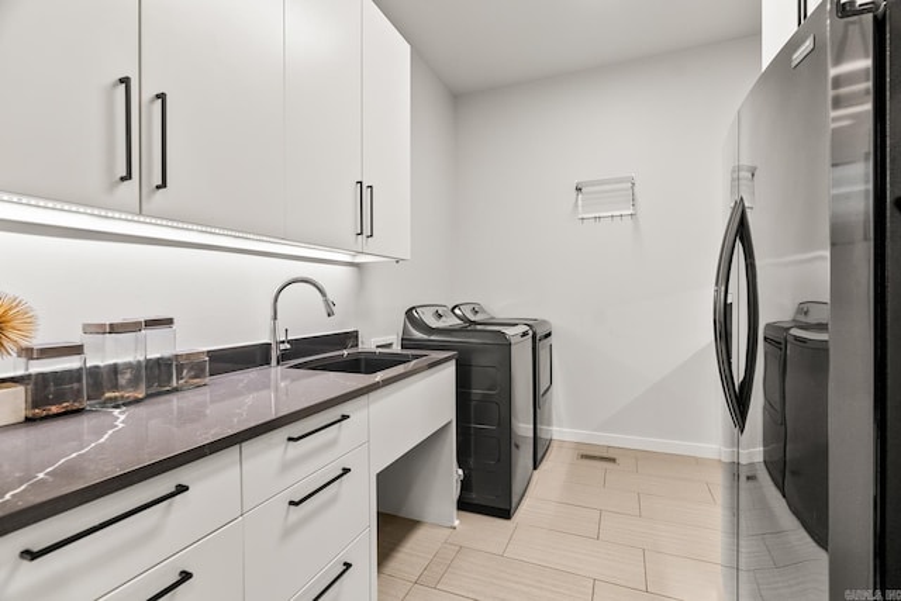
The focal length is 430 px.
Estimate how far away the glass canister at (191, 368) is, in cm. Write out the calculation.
Opposite edges: (190, 351), (190, 388)
Physical size ≈ 11.5 cm
Size in pixels = 388 - 351 = 37 px
Depth = focal length * physical size / size in pixels = 430 * 11.5 / 37 = 133.6 cm
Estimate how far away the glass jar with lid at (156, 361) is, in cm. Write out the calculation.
Opposite edges: (158, 317), (160, 393)
Physical size ≈ 22.0 cm
Size in pixels = sqrt((160 - 158)^2 + (393 - 317)^2) = 76 px
Depth = focal length * physical size / size in pixels = 430 * 22.0 / 76 = 124.5 cm
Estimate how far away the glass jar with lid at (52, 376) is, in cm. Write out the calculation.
Opposite edges: (53, 343), (53, 415)
Physical size ≈ 16.5 cm
Size in pixels = 415 - 343 = 72 px
Depth = focal length * physical size / size in pixels = 430 * 16.5 / 72 = 98.5 cm
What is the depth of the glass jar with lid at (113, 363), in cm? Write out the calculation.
Opposite edges: (113, 321), (113, 406)
Physical size ≈ 22.2 cm
Size in pixels = 406 - 321 = 85 px
Depth = focal length * physical size / size in pixels = 430 * 22.2 / 85 = 112.3 cm
